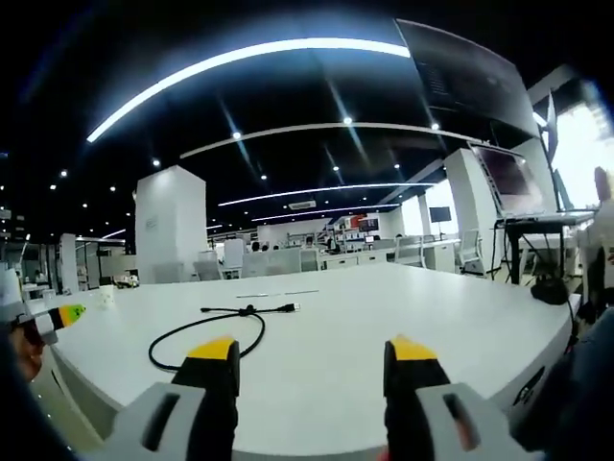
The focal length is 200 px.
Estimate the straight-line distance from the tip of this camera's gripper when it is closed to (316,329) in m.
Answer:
0.218

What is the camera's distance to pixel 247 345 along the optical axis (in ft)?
0.918

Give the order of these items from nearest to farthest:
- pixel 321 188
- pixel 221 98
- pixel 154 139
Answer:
pixel 221 98
pixel 154 139
pixel 321 188

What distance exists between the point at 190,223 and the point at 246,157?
5.786 feet

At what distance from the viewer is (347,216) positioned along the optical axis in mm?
5463

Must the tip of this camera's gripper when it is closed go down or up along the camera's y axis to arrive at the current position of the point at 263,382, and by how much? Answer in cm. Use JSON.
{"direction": "down", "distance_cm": 9.5}

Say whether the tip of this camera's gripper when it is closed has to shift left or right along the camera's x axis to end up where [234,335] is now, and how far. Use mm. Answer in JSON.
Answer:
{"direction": "left", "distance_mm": 147}

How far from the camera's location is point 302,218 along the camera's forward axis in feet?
18.064

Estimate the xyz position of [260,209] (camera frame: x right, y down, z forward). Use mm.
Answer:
(-1373, -979, 5480)

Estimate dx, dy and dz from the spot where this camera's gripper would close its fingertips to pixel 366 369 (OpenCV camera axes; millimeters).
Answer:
(52, 81, 58)

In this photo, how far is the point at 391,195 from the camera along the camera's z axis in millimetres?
5387

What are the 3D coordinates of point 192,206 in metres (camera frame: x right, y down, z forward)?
(-2.104, -0.699, 3.148)

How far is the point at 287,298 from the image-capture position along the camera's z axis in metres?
0.600

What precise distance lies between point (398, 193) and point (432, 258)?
333.8cm

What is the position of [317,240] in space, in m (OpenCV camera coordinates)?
(0.200, -0.116, 5.437)

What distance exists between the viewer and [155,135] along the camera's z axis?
2.229 meters

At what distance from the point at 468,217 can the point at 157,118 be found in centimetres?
577.3

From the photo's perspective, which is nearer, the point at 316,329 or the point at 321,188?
the point at 316,329

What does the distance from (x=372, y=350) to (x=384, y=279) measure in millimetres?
485

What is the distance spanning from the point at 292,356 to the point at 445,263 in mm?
3095

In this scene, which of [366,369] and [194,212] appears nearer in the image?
[366,369]

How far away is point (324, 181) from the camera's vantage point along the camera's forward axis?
534.6 cm

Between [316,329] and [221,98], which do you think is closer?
[316,329]

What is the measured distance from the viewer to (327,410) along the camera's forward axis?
129 millimetres

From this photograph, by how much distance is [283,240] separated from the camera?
5.477m

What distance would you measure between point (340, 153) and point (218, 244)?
4026 mm

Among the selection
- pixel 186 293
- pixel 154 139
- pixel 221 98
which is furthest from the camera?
pixel 154 139
